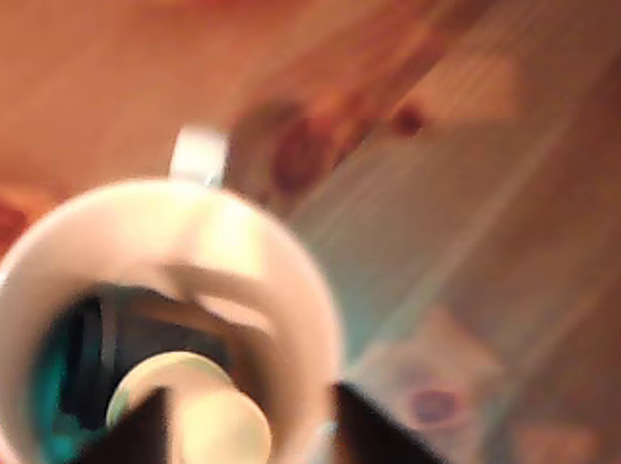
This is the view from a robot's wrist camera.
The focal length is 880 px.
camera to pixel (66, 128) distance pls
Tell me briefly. Close to 28.5cm.
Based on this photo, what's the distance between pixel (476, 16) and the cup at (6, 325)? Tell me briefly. Straight line: 21.9cm.
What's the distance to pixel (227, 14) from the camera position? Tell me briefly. I'd estimate 31.3cm.
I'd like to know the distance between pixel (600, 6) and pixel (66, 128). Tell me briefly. My estimate is 20.7cm.
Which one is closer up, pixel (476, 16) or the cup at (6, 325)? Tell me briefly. Pretty sure it's the cup at (6, 325).
